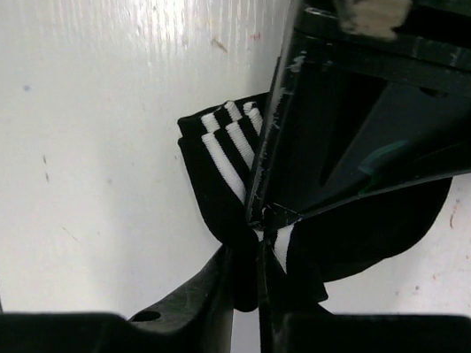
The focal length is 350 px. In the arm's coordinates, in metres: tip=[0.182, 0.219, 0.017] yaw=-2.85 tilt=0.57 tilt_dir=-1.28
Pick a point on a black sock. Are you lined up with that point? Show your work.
Black sock: pixel (220, 165)
Where the gripper would land: (246, 250)
Error right in the image ~ -0.009 m
Error up in the image ~ 0.038 m
Image right, in the arm's axes = (cos(yaw), sin(yaw)) = (cos(-2.85), sin(-2.85)) = (-0.958, -0.287)
Image up, in the arm's axes = (-sin(yaw), cos(yaw)) = (0.287, -0.958)
Move = error right * image right + error up * image up = -0.009 * (-0.958, -0.287) + 0.038 * (0.287, -0.958) = (0.020, -0.034) m
Goal = tip + move = (0.182, 0.219) + (0.020, -0.034) = (0.202, 0.185) m
Distance to move = sqrt(0.020**2 + (-0.034)**2) = 0.039 m
Lined up (within 0.02 m)? 0.039 >= 0.02, so no
